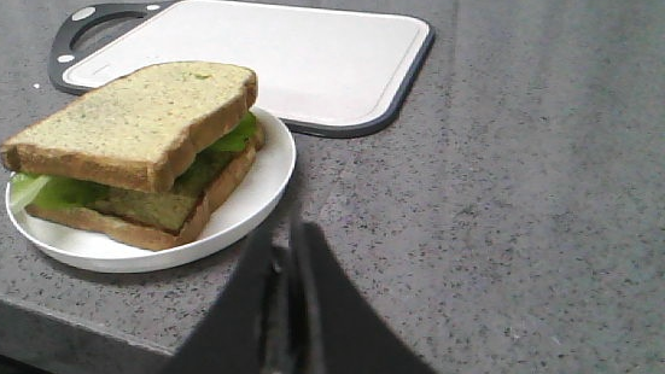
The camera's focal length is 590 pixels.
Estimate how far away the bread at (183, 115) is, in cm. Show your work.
Real size ~ 13.4 cm
Edge pixels: (54, 174), (257, 82)
Size in pixels = sqrt((257 - 54)**2 + (174 - 82)**2) = 223 px
Depth = focal length * real size / size in pixels = 590 * 13.4 / 223 = 35.5 cm
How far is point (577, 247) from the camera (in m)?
0.327
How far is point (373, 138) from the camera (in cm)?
43.6
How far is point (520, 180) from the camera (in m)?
0.382
